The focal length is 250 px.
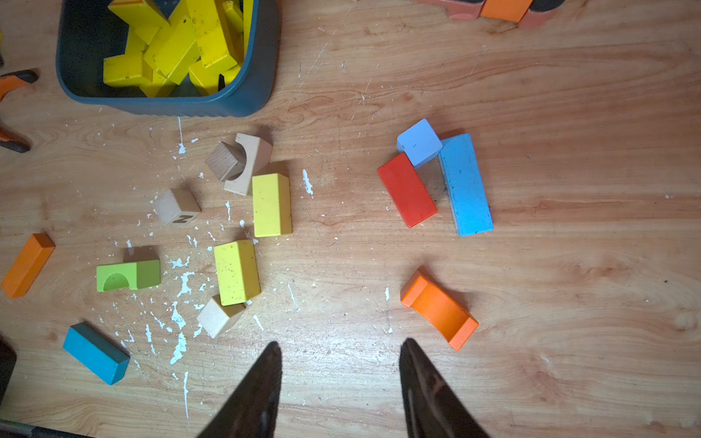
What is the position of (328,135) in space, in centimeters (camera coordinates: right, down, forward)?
(-1.7, -8.1, 27.2)

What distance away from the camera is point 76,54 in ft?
0.94

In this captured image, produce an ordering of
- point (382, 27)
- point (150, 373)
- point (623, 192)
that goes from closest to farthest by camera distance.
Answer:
point (623, 192)
point (382, 27)
point (150, 373)

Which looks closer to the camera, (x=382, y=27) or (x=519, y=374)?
(x=519, y=374)

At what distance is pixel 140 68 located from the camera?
0.30m

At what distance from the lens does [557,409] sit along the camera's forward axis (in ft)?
0.70

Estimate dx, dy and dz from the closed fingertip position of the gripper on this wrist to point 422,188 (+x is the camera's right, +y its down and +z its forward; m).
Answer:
(0.070, -0.072, 0.124)

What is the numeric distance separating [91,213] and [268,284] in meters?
0.28

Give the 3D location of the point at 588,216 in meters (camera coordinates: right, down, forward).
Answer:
(0.217, 0.002, 0.217)

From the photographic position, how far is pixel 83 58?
0.29m

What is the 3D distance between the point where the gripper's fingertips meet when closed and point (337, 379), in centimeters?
19.5

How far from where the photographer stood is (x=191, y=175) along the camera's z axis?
12.12 inches

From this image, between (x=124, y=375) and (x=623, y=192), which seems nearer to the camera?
(x=623, y=192)

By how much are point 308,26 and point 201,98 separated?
148 millimetres

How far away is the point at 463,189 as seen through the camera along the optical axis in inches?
8.89

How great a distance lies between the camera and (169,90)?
12.40 inches

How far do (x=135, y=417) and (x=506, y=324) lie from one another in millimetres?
443

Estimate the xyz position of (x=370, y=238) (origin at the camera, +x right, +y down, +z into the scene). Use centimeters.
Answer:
(2.8, 2.3, 25.7)

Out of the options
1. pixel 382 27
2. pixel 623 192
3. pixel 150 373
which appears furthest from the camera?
pixel 150 373

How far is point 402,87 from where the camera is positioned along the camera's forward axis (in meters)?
0.26

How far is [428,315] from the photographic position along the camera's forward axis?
23.1 cm

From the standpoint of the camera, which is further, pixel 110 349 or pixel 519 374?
pixel 110 349

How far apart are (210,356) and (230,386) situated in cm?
4.0

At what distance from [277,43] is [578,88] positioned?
30.5 centimetres

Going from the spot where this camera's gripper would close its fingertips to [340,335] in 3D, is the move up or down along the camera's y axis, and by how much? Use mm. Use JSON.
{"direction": "down", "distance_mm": 68}

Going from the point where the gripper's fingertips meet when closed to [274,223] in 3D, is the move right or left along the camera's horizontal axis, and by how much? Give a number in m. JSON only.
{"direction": "left", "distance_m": 0.070}

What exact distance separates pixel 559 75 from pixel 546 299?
19.3cm
